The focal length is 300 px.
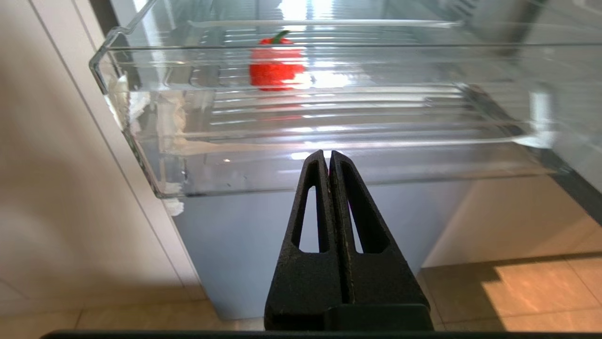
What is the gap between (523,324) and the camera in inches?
39.19
